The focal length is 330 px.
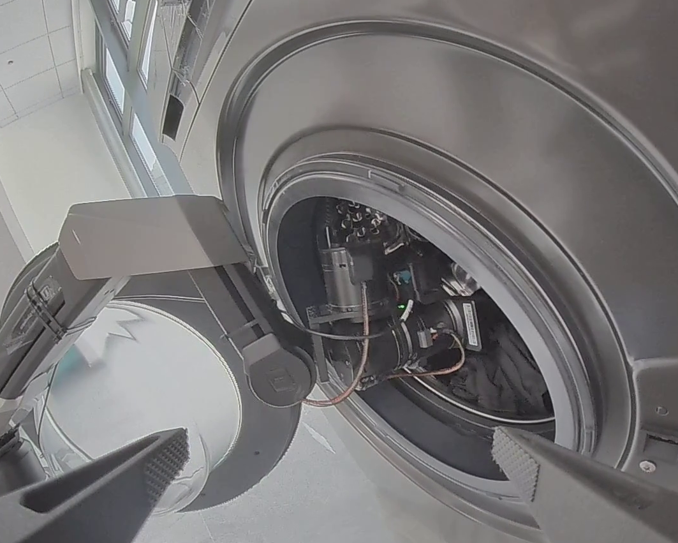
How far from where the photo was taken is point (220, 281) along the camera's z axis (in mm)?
250

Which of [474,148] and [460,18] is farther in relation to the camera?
[474,148]

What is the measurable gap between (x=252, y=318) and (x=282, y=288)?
0.351 ft

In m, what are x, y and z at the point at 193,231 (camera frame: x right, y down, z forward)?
(-0.109, -0.030, 0.237)

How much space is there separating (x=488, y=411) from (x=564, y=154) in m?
0.32

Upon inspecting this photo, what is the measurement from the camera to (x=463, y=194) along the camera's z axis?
12.9cm

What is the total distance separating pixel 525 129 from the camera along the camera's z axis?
0.295ft

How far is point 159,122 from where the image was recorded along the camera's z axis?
0.36 m

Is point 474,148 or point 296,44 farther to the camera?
point 296,44

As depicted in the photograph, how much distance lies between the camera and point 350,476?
0.69 m

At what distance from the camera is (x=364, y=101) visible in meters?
0.14

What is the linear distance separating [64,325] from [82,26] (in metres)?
3.59

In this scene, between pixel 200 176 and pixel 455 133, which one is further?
pixel 200 176

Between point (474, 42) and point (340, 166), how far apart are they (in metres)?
0.10

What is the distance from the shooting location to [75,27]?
2037 millimetres

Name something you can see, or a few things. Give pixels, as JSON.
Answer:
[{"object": "open glass door", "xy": [150, 374]}]

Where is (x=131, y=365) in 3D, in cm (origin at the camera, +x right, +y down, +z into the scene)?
(-26.5, 12.1, 37.3)

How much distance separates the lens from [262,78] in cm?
17.4
